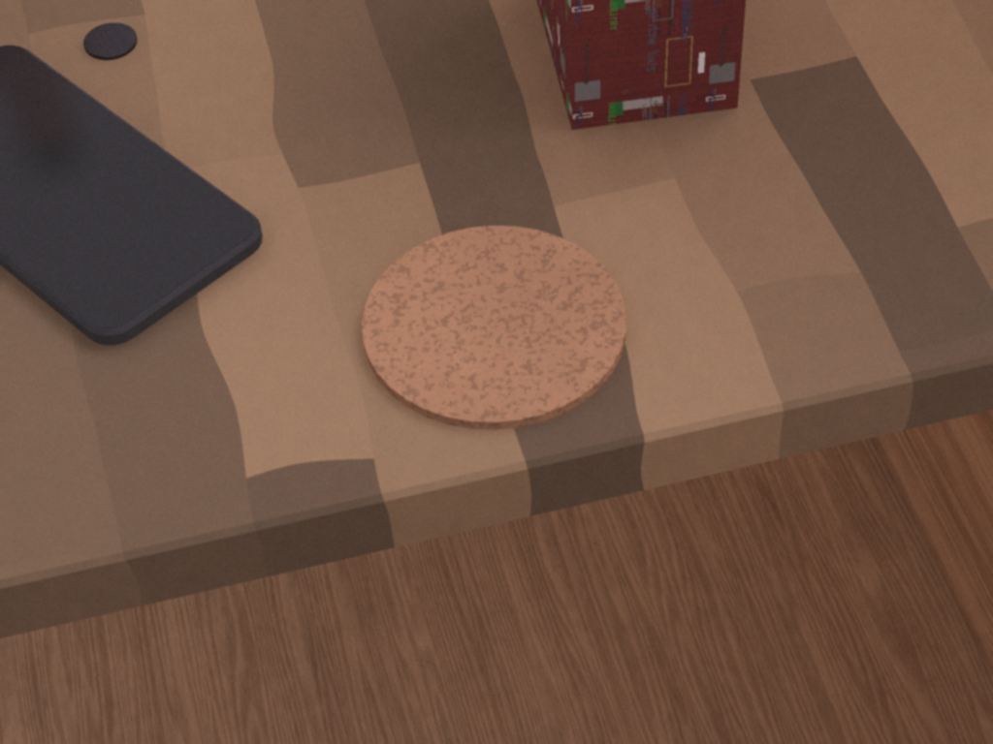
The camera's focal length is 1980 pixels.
- depth to the coin near (110, 41): 78.5cm.
- the coaster near (494, 327) camera range: 67.6cm.
- Euclidean the coaster near (494, 327)–the coin near (110, 41): 22.1cm.
- point (178, 652) range from camera: 151.0cm.
- viewer distance to point (662, 392): 66.0cm.
- depth of point (52, 238): 70.5cm.
- point (780, 433)–point (400, 297) distance: 13.8cm.
